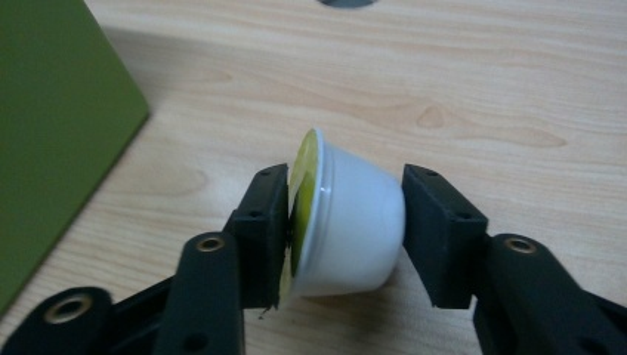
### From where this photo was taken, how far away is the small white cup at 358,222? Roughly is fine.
0.08 m

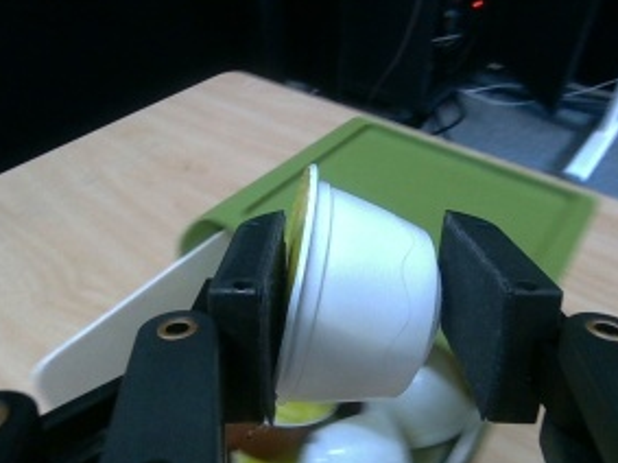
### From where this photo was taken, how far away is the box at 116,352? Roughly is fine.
0.20 m

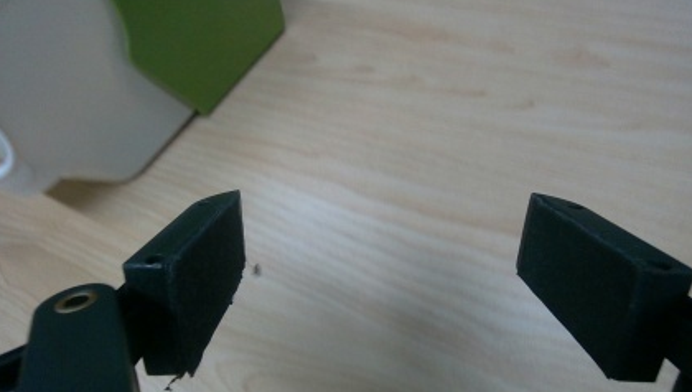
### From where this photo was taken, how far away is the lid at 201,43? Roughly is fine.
0.23 m

